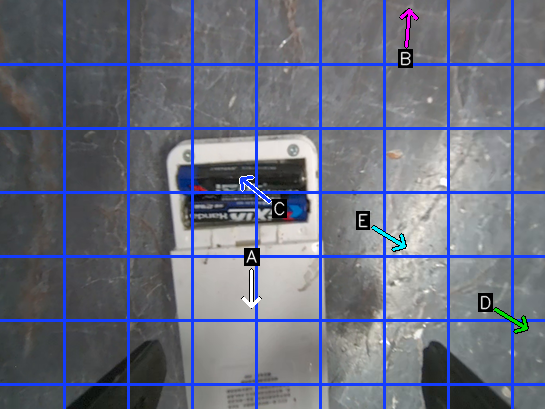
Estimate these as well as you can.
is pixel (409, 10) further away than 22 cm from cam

no

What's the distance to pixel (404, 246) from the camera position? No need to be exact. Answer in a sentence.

Pixel (404, 246) appears at a camera distance of 11 cm.

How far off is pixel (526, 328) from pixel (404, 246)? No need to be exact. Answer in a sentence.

The 3D distance between pixel (404, 246) and pixel (526, 328) comes to 7 cm.

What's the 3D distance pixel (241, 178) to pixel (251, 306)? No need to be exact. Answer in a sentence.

A string stretched from pixel (241, 178) to pixel (251, 306) would measure 4 cm.

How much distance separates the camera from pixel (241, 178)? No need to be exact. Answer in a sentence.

As far as I can tell, pixel (241, 178) is 9 cm from the camera.

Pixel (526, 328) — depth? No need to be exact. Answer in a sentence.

The photo places pixel (526, 328) at a depth of 11 cm.

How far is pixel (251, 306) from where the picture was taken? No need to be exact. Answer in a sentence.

In this image, the depth of pixel (251, 306) is roughly 10 cm.

